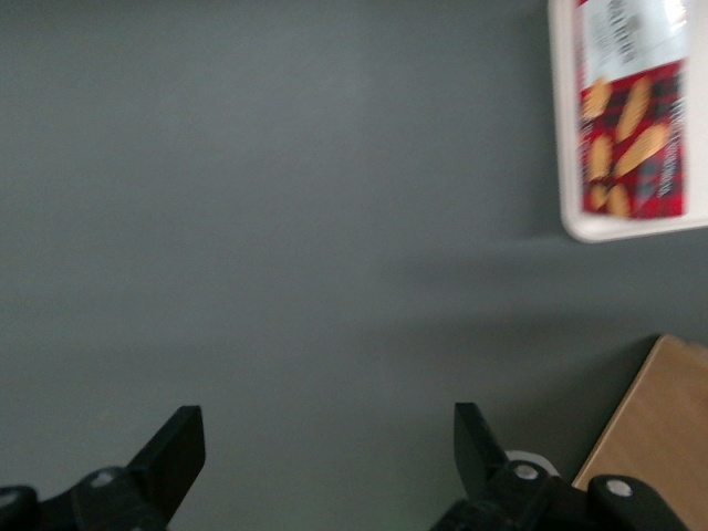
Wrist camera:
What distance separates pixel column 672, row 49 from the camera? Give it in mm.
Pixel column 672, row 49 sits about 337mm away.
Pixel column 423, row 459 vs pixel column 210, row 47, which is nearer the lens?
Pixel column 210, row 47 is nearer the lens.
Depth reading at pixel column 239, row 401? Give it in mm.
About 546mm from the camera.
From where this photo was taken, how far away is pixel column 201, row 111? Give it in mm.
Its depth is about 463mm.
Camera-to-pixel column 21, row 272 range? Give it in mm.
It's roughly 529mm from the lens.
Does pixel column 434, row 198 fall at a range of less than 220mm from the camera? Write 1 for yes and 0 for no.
0
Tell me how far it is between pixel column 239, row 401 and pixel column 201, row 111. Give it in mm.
Somewhere around 350mm.
